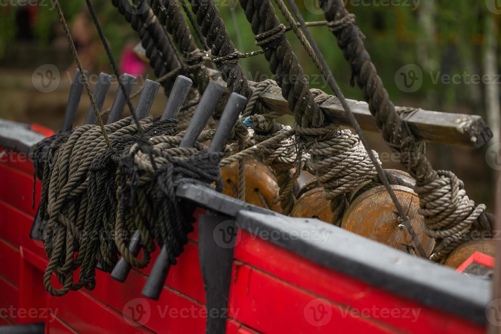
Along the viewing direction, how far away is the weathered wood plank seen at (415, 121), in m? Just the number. 1.455
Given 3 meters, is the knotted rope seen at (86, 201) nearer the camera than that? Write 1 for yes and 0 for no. 1
